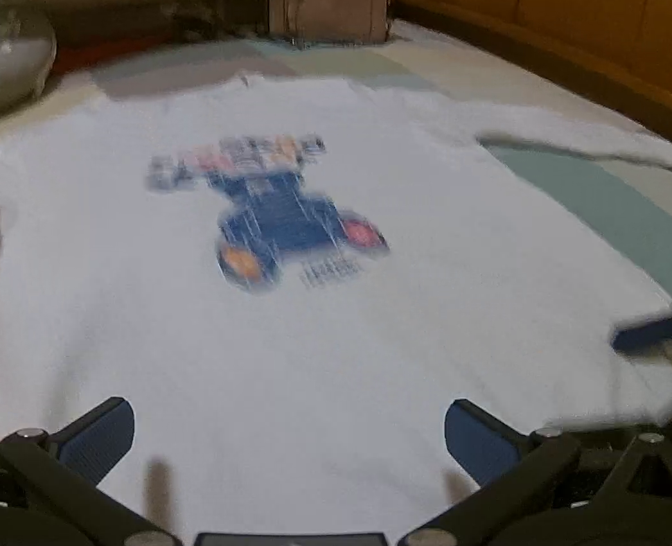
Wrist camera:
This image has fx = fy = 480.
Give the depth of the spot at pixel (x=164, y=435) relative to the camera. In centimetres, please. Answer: The range from the camera to the spot at pixel (x=164, y=435) is 17.2 centimetres.
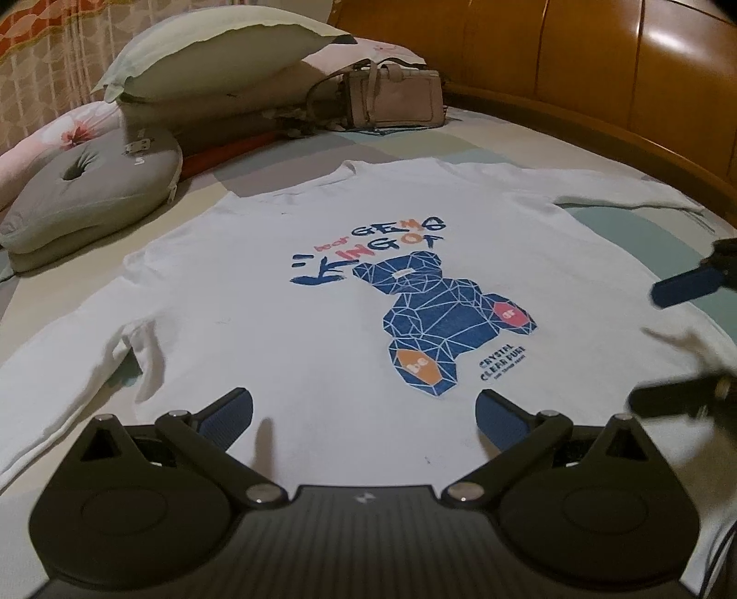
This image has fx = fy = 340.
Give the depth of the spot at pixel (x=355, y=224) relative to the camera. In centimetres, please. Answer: The range from the camera to the spot at pixel (x=355, y=224) is 30.8 centimetres.
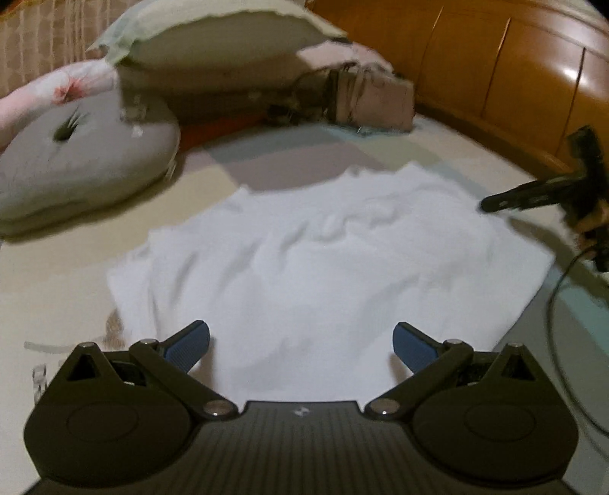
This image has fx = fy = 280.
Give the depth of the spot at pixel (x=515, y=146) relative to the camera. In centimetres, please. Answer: The range from the camera to the spot at pixel (x=515, y=146) is 56.8 centimetres.
